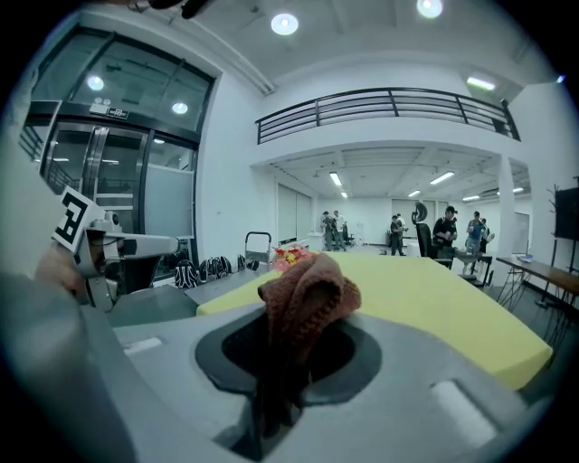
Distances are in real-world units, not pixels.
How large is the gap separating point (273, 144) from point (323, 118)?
1193 millimetres

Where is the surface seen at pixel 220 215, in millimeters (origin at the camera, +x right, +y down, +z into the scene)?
(-1388, -351, 2496)

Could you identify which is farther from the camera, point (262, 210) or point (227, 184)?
point (262, 210)

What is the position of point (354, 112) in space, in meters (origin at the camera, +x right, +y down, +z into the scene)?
(1.213, -2.336, 1.988)

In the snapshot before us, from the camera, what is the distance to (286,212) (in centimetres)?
502.5

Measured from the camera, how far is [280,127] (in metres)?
2.757

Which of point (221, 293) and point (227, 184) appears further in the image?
point (227, 184)

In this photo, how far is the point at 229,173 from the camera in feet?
8.447

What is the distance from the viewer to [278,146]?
2638 millimetres

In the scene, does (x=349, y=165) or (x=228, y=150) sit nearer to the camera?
(x=228, y=150)

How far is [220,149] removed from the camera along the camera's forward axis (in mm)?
2295

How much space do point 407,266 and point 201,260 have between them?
2.900m

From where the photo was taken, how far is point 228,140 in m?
2.417

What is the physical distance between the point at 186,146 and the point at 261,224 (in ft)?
8.134

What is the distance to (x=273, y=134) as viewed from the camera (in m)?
2.843

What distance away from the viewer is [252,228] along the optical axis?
10.869ft

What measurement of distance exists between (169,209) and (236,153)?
1.795 metres

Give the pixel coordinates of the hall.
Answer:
(434,231)
